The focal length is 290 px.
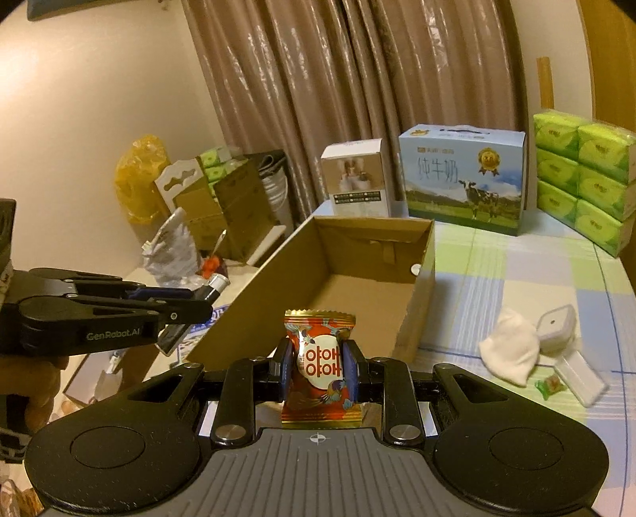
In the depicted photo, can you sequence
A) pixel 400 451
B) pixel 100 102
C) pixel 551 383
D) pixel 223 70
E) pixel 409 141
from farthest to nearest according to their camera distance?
pixel 223 70 > pixel 100 102 > pixel 409 141 > pixel 551 383 > pixel 400 451

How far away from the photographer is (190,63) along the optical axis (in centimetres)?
150.7

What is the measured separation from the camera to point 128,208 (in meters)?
1.369

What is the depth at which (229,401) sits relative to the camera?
0.070 meters

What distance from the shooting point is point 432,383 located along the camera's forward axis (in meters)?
0.085

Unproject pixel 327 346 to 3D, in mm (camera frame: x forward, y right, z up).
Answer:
(135, 5, -33)

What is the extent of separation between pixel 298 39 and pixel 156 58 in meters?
0.911

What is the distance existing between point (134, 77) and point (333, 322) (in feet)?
6.315

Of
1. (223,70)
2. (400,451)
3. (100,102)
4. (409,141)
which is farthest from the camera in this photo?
(223,70)

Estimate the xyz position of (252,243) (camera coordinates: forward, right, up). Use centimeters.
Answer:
(142.7, -31.0, 15.2)

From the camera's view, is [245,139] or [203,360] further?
[245,139]

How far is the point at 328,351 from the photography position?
0.133m

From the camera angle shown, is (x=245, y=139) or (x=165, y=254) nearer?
(x=165, y=254)

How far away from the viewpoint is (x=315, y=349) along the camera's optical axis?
0.134m

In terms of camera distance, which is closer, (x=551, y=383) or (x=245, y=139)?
(x=551, y=383)

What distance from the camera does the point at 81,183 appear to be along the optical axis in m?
1.130

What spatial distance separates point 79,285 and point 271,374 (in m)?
0.167

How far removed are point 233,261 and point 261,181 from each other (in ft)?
1.571

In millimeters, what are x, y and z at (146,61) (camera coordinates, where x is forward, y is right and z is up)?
(1236, -1034, 1299)

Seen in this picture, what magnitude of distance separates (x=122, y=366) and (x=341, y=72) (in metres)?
1.593

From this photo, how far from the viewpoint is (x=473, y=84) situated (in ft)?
3.446

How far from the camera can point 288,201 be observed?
5.806ft

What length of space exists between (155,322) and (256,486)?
0.136 meters
